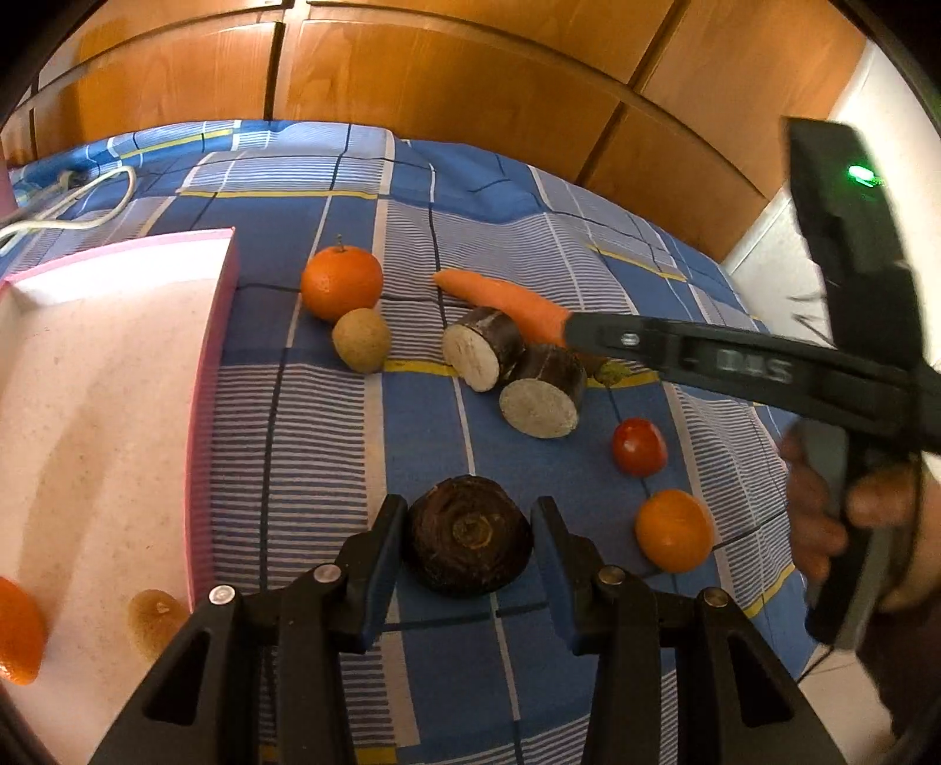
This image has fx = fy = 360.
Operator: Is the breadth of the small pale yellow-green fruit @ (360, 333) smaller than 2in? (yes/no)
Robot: yes
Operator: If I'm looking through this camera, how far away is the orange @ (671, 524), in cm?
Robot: About 13cm from the camera.
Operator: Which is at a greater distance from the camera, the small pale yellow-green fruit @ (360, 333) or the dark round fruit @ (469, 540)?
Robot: My answer is the small pale yellow-green fruit.
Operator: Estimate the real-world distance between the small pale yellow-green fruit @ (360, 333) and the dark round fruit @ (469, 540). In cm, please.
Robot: Best guess: 9cm.
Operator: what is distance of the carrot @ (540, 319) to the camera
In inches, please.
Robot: Approximately 7in.
